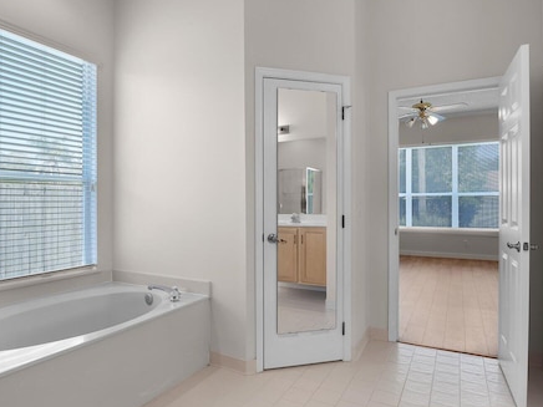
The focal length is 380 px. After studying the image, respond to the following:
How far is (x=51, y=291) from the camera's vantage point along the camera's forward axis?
2680 millimetres

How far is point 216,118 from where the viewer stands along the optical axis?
2661 millimetres

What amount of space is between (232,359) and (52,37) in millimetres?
2638

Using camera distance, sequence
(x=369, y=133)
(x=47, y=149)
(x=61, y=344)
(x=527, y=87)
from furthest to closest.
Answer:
(x=369, y=133) → (x=47, y=149) → (x=527, y=87) → (x=61, y=344)

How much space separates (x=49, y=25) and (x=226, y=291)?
229 cm

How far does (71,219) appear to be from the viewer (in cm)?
285

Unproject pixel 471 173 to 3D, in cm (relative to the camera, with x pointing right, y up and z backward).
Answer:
(385, 58, -770)

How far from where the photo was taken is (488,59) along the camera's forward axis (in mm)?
2998

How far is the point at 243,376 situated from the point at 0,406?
4.82 feet

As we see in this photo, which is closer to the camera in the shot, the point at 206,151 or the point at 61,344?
the point at 61,344

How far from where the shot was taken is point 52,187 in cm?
271

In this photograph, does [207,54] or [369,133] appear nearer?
[207,54]

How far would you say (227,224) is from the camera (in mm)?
2637

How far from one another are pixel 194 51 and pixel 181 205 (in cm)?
114

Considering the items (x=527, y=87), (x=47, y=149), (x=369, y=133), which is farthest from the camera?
(x=369, y=133)

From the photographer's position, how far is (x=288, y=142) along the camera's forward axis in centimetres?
270

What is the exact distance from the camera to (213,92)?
2663 millimetres

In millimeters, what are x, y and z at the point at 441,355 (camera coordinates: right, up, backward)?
(1285, -1159, -3016)

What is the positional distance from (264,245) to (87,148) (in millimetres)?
1661

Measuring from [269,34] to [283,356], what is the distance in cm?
225

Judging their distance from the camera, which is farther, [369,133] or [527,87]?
[369,133]

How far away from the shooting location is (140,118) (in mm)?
3014

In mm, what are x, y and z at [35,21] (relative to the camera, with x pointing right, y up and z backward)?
(-1647, 1268, -2521)
